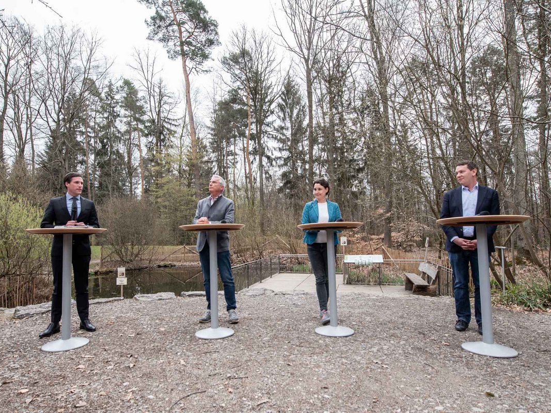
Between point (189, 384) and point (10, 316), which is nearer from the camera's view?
point (189, 384)

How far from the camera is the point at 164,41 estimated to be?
52.3 feet

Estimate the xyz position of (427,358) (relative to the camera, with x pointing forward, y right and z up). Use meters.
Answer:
(2.67, 1.15, -1.16)

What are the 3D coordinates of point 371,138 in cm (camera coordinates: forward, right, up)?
(690, 190, 135)

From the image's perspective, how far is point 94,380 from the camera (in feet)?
7.56

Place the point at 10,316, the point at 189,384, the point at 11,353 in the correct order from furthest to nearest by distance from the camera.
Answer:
1. the point at 10,316
2. the point at 11,353
3. the point at 189,384

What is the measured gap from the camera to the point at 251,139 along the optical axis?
67.0ft

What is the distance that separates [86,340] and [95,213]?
1.32 metres

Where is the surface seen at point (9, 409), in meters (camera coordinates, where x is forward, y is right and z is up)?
(1.93, -1.53, -1.16)

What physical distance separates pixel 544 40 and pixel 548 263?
3.56 m

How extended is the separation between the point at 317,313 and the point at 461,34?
4458mm

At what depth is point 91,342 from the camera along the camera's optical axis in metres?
3.14

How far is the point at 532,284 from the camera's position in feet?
15.8

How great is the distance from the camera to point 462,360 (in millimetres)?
2633

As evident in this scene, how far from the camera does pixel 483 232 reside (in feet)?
9.42

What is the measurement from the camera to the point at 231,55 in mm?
18009

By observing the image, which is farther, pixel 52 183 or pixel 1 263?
pixel 52 183

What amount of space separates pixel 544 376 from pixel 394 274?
7439 millimetres

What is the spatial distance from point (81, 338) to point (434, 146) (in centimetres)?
587

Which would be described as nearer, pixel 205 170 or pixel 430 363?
pixel 430 363

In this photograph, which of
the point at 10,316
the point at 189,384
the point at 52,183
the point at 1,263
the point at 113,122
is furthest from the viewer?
the point at 113,122

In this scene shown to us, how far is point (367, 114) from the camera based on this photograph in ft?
25.2

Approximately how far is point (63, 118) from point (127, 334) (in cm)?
1743
